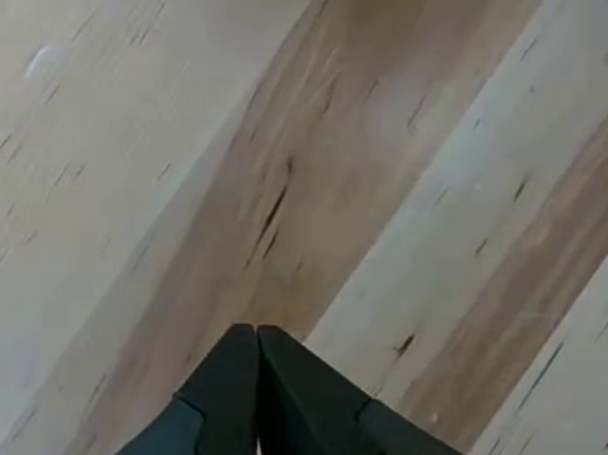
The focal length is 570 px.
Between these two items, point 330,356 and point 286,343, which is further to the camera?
point 330,356

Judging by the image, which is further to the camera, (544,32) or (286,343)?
(544,32)

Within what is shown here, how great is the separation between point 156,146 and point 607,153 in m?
0.10

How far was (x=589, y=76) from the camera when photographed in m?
0.14

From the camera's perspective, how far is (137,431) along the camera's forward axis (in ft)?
0.40

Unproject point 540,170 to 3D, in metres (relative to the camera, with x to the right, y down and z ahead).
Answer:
(0.052, -0.012, 0.138)

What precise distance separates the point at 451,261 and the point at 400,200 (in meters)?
0.02

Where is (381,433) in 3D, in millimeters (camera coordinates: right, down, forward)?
(9, 24, 67)

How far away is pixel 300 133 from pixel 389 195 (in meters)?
0.02

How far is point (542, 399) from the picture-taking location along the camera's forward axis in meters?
0.13

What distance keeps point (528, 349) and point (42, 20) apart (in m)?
0.13

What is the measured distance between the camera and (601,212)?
13.8 cm

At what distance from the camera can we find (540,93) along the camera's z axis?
0.458 ft

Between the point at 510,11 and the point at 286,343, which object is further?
the point at 510,11

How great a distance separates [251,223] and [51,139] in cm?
5.0

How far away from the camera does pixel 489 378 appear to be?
131 millimetres

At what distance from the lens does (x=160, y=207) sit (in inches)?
4.99

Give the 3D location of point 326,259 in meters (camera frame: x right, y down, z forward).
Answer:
(0.005, 0.007, 0.130)

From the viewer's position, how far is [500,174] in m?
0.14

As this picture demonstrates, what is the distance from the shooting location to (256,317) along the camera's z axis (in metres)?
0.13

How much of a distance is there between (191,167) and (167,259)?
0.02 metres
